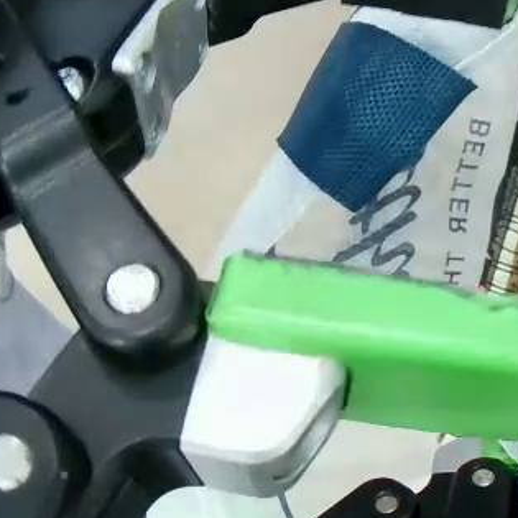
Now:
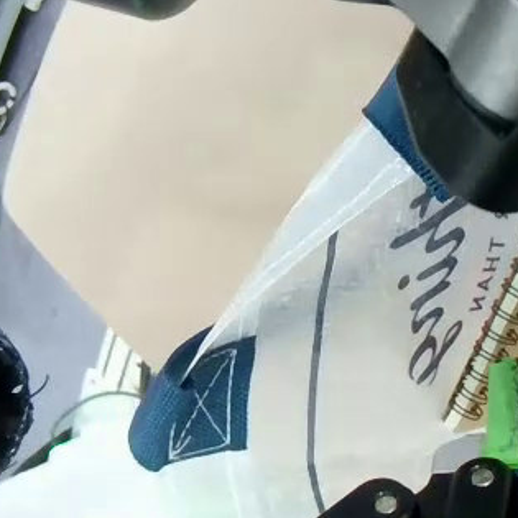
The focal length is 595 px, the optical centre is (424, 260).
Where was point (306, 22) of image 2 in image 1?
[254, 62]
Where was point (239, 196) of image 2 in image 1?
[215, 235]
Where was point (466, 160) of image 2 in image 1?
moved
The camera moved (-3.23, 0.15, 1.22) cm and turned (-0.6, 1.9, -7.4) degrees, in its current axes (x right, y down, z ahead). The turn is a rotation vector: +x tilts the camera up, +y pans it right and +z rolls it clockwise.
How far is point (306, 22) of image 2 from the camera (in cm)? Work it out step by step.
Match in image 1: (254, 62)
Lens distortion: too large to triangulate
Depth by eye: about 35.3 cm
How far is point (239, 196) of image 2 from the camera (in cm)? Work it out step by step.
Match in image 1: (215, 235)
Lens distortion: too large to triangulate
Depth by eye: about 37.3 cm
